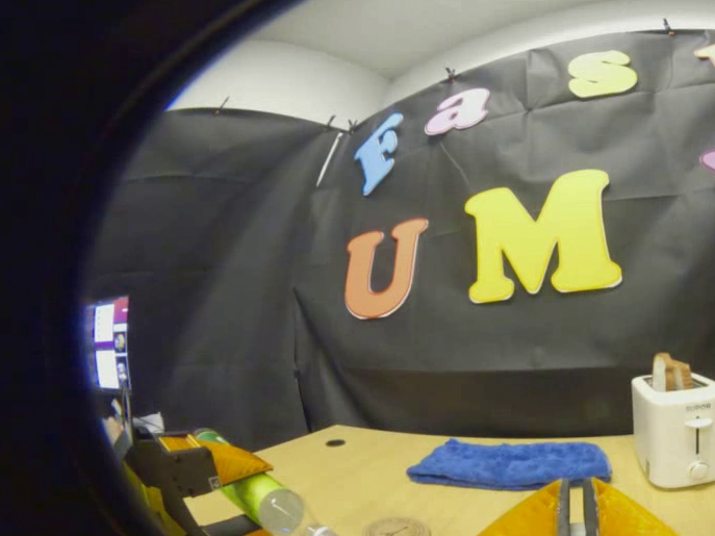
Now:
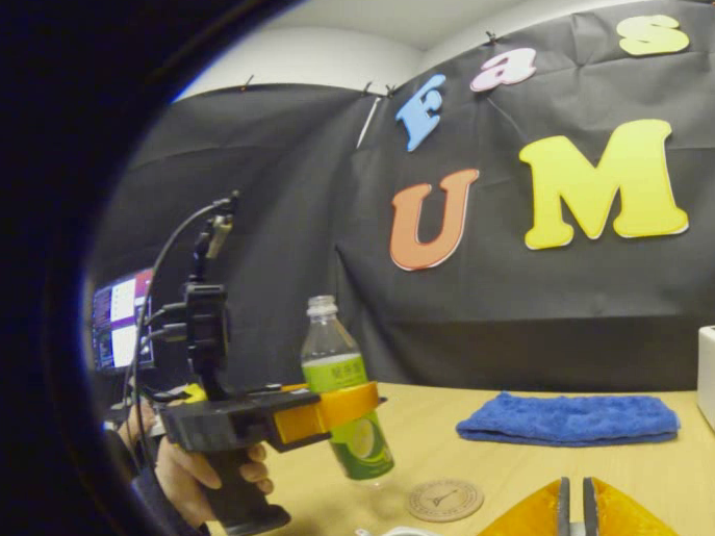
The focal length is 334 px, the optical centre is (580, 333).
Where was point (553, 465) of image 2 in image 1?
[494, 510]
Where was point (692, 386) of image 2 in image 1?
[629, 431]
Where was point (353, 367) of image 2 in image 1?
moved
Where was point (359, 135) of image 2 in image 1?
[319, 173]
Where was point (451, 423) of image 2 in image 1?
[402, 467]
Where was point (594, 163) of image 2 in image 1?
[534, 217]
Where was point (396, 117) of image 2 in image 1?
[354, 156]
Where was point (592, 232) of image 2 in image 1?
[531, 287]
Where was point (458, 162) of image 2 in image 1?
[409, 210]
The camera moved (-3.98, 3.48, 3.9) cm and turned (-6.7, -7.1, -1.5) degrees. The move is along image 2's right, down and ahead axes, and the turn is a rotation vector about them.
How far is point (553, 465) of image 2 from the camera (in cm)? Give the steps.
Match in image 1: (494, 510)
Lens distortion: too large to triangulate
Depth ≈ 40.1 cm
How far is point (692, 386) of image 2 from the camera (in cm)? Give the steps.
Match in image 1: (629, 431)
Lens distortion: too large to triangulate
Depth ≈ 62.7 cm
